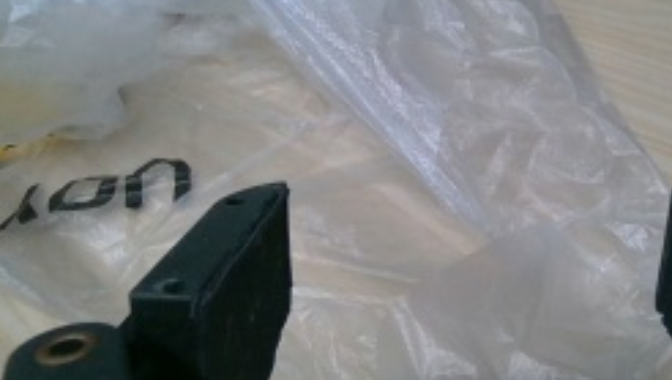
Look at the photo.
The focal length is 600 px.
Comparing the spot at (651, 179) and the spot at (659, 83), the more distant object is the spot at (659, 83).
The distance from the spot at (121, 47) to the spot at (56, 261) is 8.0 cm.
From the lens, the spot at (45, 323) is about 20.4 cm away.
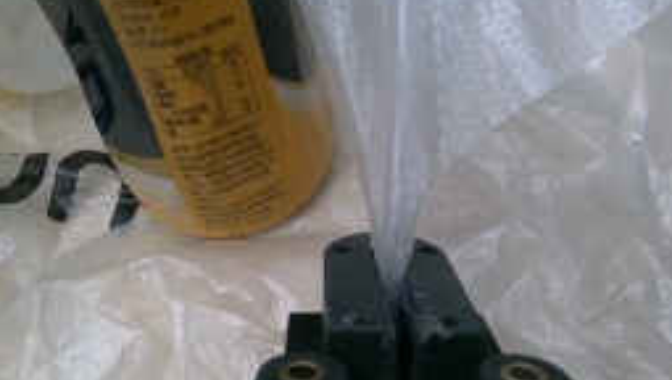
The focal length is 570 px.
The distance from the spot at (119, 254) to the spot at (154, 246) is 1.0 cm.
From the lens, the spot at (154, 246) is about 15.2 cm away.
